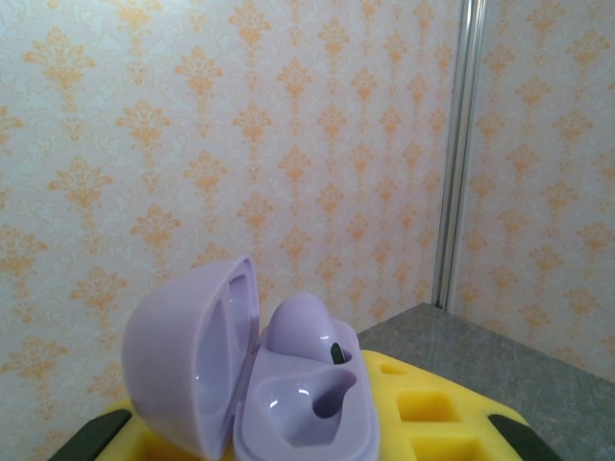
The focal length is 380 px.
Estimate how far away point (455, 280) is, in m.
0.88
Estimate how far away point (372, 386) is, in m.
0.07
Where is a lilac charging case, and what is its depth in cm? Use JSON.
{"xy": [190, 330], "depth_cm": 4.9}
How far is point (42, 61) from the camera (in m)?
0.36
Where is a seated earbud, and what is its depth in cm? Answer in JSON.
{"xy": [300, 330], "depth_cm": 7.0}
